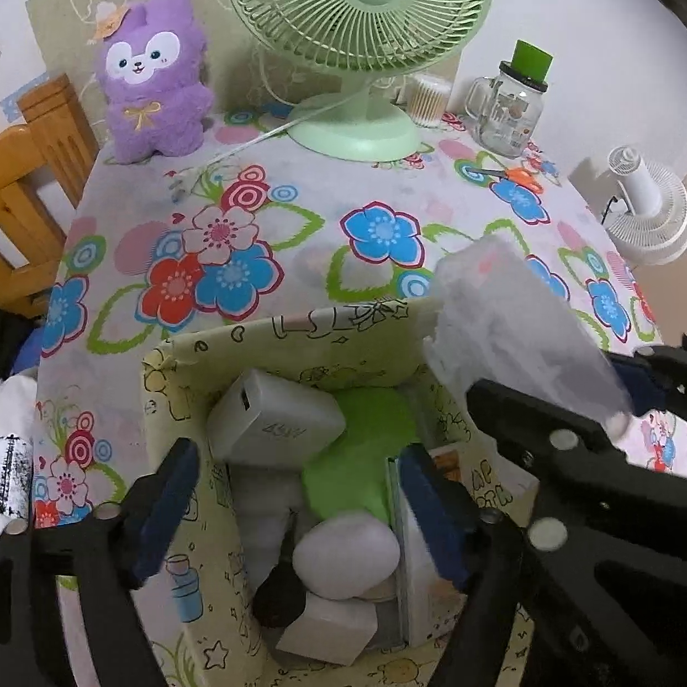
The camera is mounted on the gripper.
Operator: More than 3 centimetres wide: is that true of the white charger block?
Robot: yes
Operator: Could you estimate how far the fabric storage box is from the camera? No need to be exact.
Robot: Looks like 14 centimetres.
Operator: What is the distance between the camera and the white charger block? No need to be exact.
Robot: That's 15 centimetres.
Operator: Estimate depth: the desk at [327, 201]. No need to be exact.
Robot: Roughly 31 centimetres.
